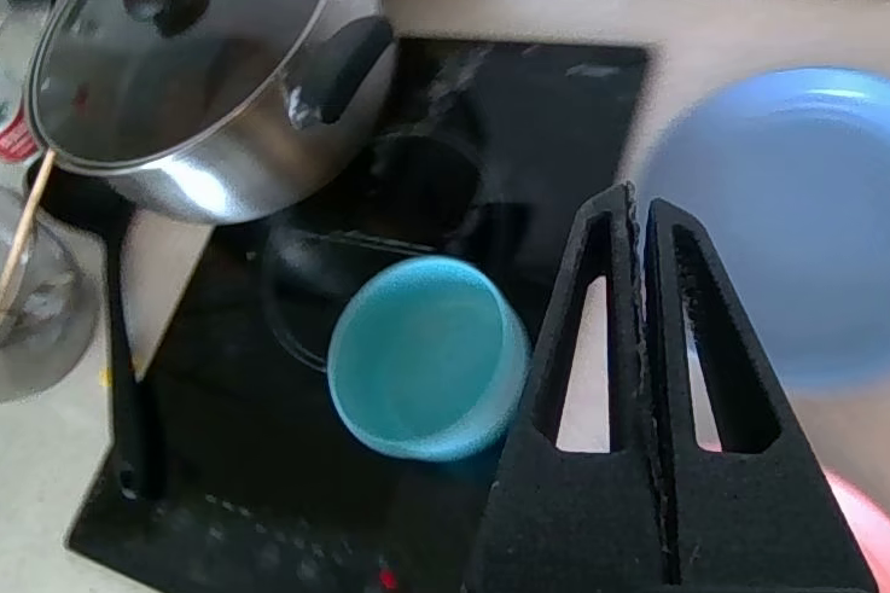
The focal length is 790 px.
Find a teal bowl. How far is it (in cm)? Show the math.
Position in the image: (426, 355)
Edges: (405, 459), (451, 258)
Size in pixels = √((451 − 405)² + (459 − 258)²) = 206 px
Physical size ≈ 11.5 cm
Depth = focal length × physical size / size in pixels = 790 × 11.5 / 206 = 44.1 cm
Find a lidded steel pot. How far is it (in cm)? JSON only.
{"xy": [192, 59], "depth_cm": 50.9}
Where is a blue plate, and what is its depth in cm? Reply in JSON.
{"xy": [843, 219], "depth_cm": 45.8}
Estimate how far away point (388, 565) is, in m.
0.46
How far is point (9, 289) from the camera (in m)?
0.55
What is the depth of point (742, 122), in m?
0.50
